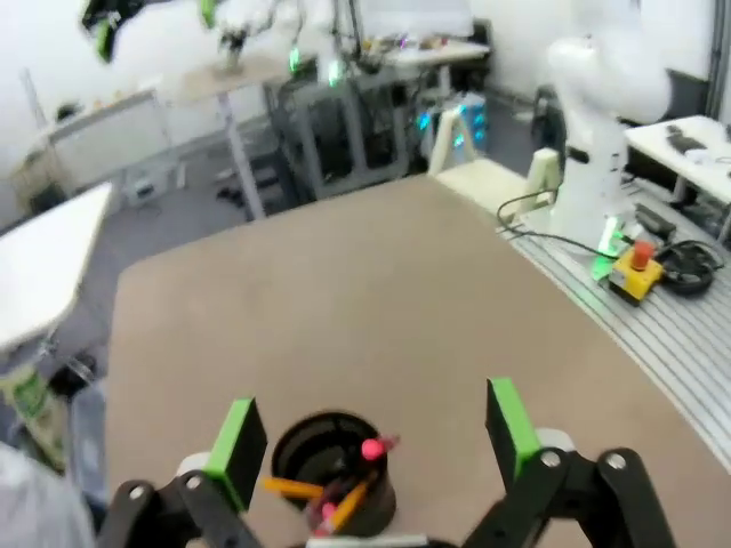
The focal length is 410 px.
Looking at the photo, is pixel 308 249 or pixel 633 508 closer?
pixel 633 508

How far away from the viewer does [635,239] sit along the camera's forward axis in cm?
73.1

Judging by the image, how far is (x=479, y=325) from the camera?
47.8 centimetres

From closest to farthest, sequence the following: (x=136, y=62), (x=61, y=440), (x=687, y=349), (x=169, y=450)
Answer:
(x=169, y=450), (x=687, y=349), (x=61, y=440), (x=136, y=62)

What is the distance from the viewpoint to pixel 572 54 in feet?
1.812

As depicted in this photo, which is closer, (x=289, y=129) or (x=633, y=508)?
(x=633, y=508)

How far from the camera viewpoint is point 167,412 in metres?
0.424

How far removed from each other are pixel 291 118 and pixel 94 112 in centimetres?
167.7

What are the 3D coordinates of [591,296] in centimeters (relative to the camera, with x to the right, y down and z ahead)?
(39.7, 2.4, 66.5)

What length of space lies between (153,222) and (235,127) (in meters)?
1.281

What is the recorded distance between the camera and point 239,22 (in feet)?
6.017

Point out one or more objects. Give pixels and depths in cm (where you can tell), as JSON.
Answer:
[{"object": "pen holder", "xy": [332, 462]}, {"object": "pens", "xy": [351, 505], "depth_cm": 24.2}]

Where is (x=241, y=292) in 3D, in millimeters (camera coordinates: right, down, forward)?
(-179, 14, 572)

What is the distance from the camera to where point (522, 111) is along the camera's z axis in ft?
11.839

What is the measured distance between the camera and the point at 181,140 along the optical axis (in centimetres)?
350.2

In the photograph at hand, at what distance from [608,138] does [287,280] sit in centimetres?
57.6

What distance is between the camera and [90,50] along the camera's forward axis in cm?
258.8

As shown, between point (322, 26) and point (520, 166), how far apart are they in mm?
1682
